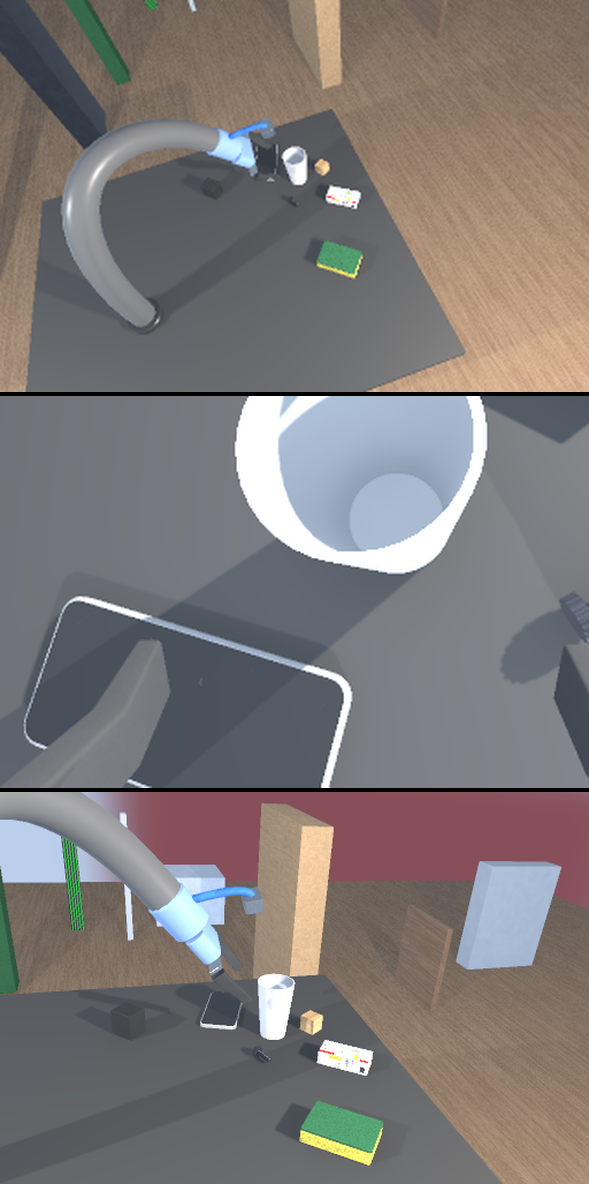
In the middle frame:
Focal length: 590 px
alignment move for the phone near [214, 722] in millimetres?

60 to the left / 90 down

How far are the tips of the gripper jaws from the cup near [363, 446] in millimetres? Digits only.

108

How far does the hand have to reach forward to get level with the phone near [214, 722] in millimetres? Digits only.

70

